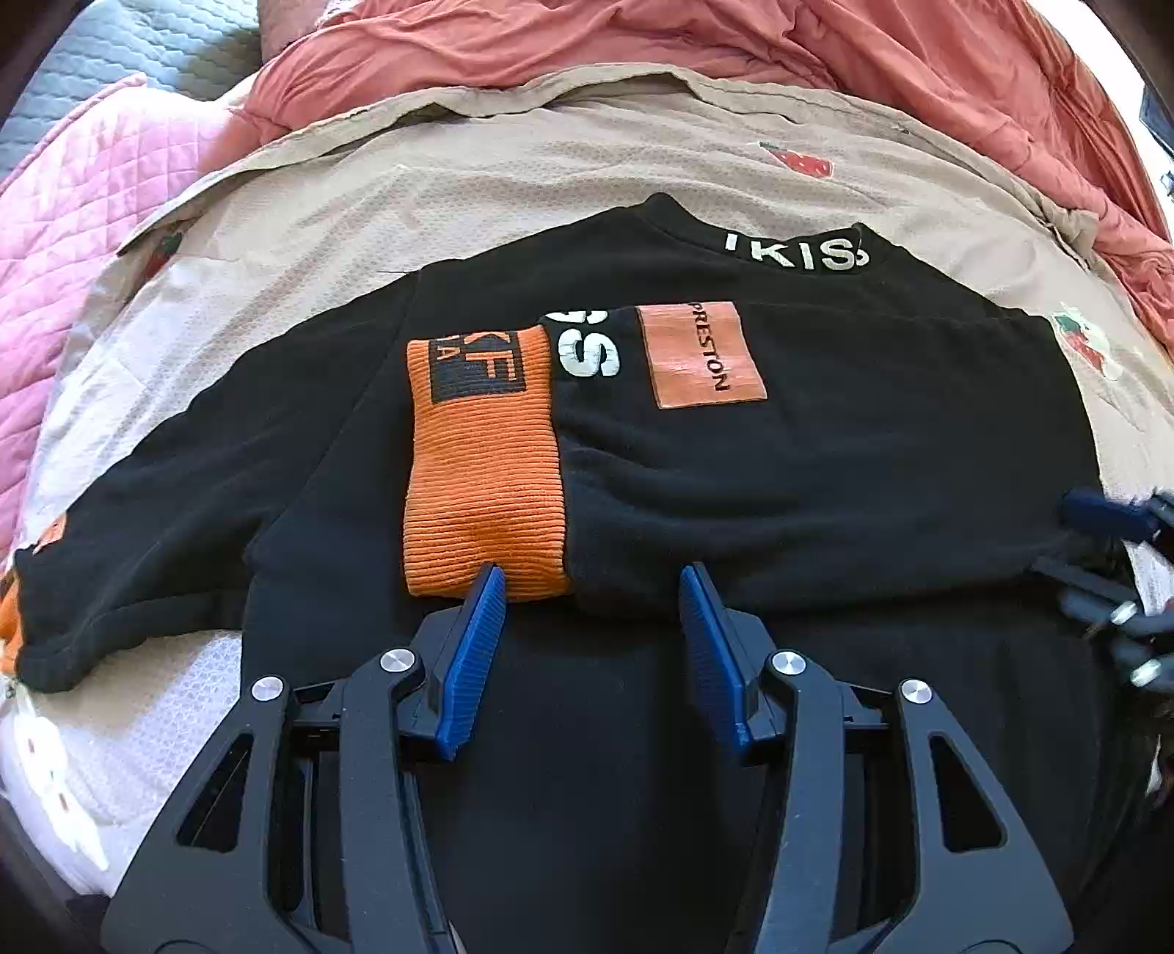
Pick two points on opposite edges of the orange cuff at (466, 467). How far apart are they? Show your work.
Actual size ≈ 4.3 cm
Opposite edges: (410, 471), (559, 462)
Size in the image = √((559 - 410)² + (471 - 462)²) = 149 px
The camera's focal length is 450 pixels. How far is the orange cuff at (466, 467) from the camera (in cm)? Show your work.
Depth = focal length · actual size / size in the image = 450 · 4.3 / 149 = 13.0 cm
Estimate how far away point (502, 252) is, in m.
0.192
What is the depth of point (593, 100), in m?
0.318
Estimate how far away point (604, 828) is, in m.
0.080
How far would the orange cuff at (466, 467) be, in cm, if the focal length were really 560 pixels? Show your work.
Depth = focal length · actual size / size in the image = 560 · 4.3 / 149 = 16.2 cm
